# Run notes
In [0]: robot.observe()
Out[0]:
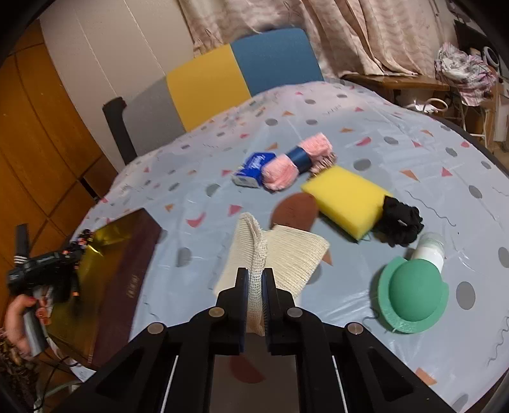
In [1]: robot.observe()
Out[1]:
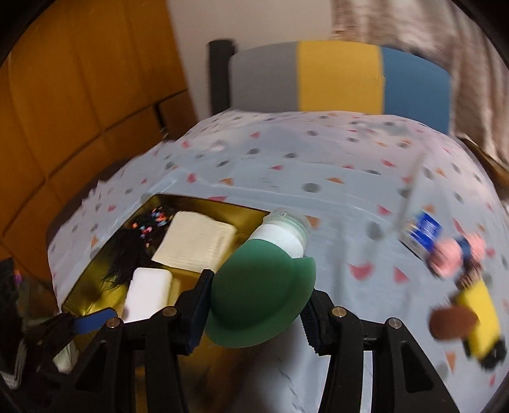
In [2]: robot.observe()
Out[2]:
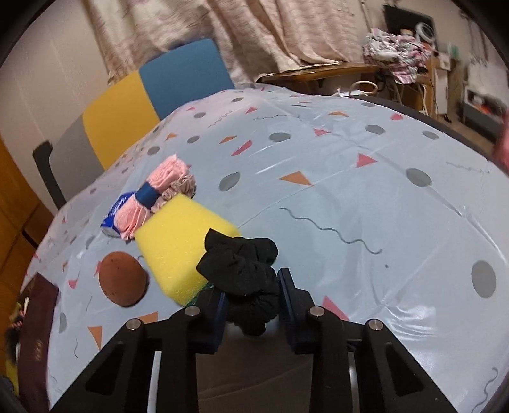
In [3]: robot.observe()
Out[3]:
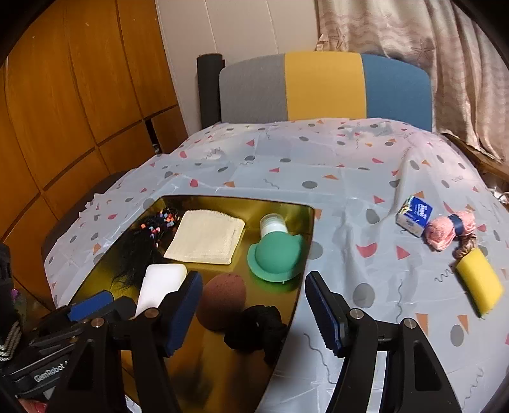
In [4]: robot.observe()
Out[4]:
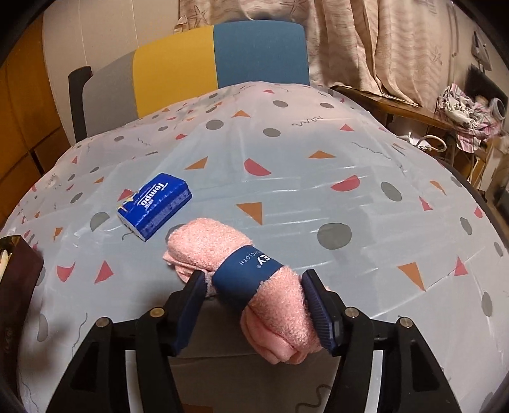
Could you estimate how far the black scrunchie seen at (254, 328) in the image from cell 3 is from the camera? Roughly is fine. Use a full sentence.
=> The range from the camera to the black scrunchie seen at (254, 328) in the image from cell 3 is 144mm.
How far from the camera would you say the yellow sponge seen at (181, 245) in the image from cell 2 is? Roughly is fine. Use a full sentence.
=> The camera is separated from the yellow sponge seen at (181, 245) in the image from cell 2 by 138mm.
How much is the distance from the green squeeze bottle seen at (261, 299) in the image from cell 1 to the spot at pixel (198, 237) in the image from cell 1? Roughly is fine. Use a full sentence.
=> The direct distance between the green squeeze bottle seen at (261, 299) in the image from cell 1 and the spot at pixel (198, 237) in the image from cell 1 works out to 188mm.
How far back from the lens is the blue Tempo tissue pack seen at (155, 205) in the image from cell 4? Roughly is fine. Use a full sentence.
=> The blue Tempo tissue pack seen at (155, 205) in the image from cell 4 sits 173mm from the camera.
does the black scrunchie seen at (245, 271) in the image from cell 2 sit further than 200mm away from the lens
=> No.
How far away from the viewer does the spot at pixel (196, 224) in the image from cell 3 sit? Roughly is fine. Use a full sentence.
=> The camera is separated from the spot at pixel (196, 224) in the image from cell 3 by 286mm.
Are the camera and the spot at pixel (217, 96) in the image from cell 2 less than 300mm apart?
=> No.
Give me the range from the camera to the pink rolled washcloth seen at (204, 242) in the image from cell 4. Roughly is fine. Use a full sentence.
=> Along the camera's viewing axis, the pink rolled washcloth seen at (204, 242) in the image from cell 4 is 120mm out.
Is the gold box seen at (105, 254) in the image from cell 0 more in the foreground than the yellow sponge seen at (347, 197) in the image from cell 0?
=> No.
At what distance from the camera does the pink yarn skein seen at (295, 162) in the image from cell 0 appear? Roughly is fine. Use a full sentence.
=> The camera depth at the pink yarn skein seen at (295, 162) in the image from cell 0 is 292mm.
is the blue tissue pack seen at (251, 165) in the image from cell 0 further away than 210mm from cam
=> Yes.
